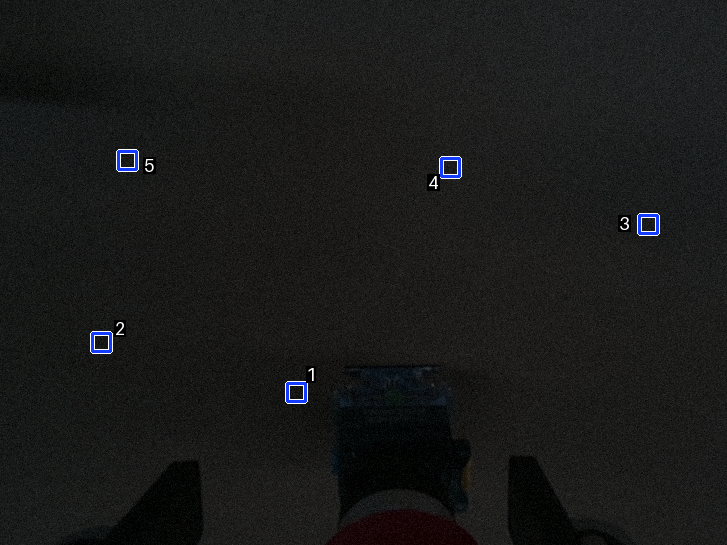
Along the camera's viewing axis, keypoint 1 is 7.4 inches out.
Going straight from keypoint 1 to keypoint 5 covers 3.6 inches.
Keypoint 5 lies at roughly 6.3 inches from the camera.
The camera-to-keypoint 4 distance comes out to 6.3 inches.
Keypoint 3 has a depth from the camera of 6.5 inches.
